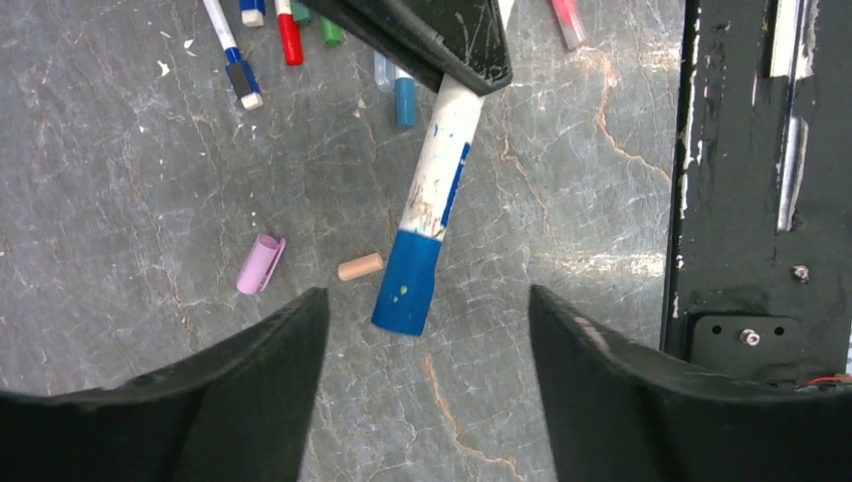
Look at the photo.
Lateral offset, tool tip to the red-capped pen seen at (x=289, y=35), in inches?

left: 3.6 in

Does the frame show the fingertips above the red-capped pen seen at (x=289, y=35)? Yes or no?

no

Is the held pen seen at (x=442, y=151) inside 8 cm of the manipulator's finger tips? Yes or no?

yes

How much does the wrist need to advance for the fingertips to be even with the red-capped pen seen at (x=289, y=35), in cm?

20.4 cm

